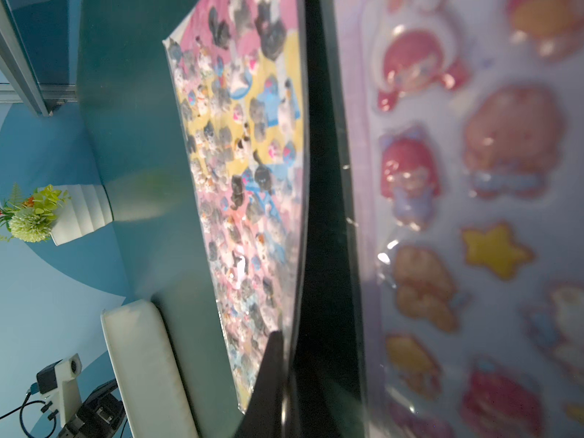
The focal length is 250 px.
Is the white ribbed flower pot at <81, 220> nearer the camera than the pink sticker sheet at <246, 170>, or is it the reverse?
a. the white ribbed flower pot
b. the pink sticker sheet
Answer: b.
how far is it the surface at <87, 195> to the white ribbed flower pot at <81, 220>
a. 5.6cm
b. 2.6cm
c. 11.9cm
Answer: a.
distance from camera to the surface at <188, 341>?
a. 43.4cm
b. 25.8cm
Answer: b.
What's the distance to the surface at <86, 356> from the camera position?
a. 69.4cm
b. 48.1cm
Answer: a.
Estimate the distance from the camera to the surface at <299, 64>.
a. 6.5cm
b. 11.2cm
Answer: a.
For the surface at <245, 175> and the surface at <87, 195>, whose distance to the camera is larger?
a. the surface at <87, 195>
b. the surface at <245, 175>
Answer: a.
